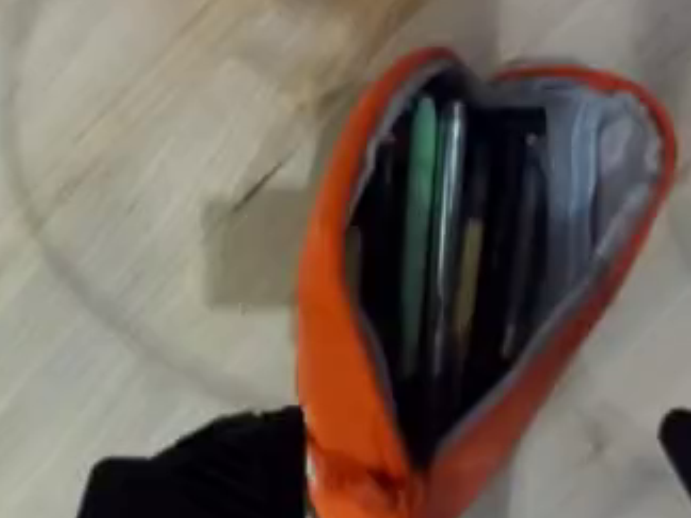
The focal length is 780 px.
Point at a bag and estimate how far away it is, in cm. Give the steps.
Location: (397, 472)
Edges: (308, 234), (565, 363)
Size in pixels = sqrt((565 - 308)**2 + (363 - 234)**2) = 288 px
Actual size ~ 10.9 cm
Depth = focal length * actual size / size in pixels = 780 * 10.9 / 288 = 29.5 cm
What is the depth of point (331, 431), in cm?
30.5
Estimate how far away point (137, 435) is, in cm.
37.9
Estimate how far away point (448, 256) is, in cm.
31.6
